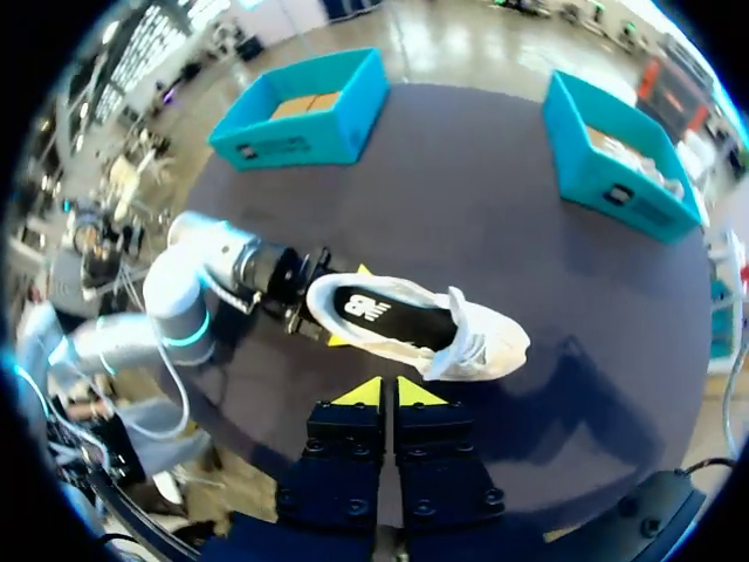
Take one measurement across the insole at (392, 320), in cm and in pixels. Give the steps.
Real size ≈ 5.0 cm
Endpoints: (388, 337), (398, 301)
Size in the image = √((398 - 388)² + (337 - 301)²) = 37 px
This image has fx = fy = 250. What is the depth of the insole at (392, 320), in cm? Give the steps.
Distance = focal length × real size / size in the image = 250 × 5.0 / 37 = 33.8 cm
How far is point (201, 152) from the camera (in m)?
1.609
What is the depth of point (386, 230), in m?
0.399
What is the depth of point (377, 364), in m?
0.351
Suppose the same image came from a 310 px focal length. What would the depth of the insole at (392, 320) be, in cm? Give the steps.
Distance = focal length × real size / size in the image = 310 × 5.0 / 37 = 41.9 cm
